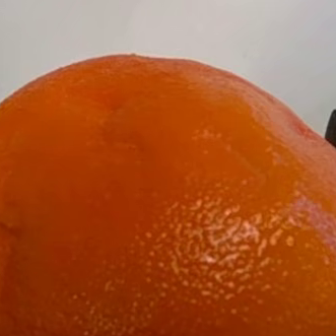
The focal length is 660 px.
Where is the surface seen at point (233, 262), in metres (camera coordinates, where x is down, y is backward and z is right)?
(0.010, -0.071, 0.007)

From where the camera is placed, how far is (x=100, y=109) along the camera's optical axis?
0.083 meters

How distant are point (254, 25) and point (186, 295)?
0.242m

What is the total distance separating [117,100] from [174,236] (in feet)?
0.071

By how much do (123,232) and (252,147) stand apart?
0.063ft

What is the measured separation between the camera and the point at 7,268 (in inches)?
2.92

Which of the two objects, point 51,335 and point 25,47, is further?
point 25,47

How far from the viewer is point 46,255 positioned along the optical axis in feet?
0.240

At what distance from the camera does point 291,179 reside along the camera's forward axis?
79mm

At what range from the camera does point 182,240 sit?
0.071m

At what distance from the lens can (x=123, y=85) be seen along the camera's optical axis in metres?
0.086

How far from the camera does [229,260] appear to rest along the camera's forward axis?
0.071m

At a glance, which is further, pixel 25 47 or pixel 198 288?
pixel 25 47

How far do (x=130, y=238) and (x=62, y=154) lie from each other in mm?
15

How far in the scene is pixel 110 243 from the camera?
72mm

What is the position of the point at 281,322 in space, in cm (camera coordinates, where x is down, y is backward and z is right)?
(1.6, -7.1, 1.2)
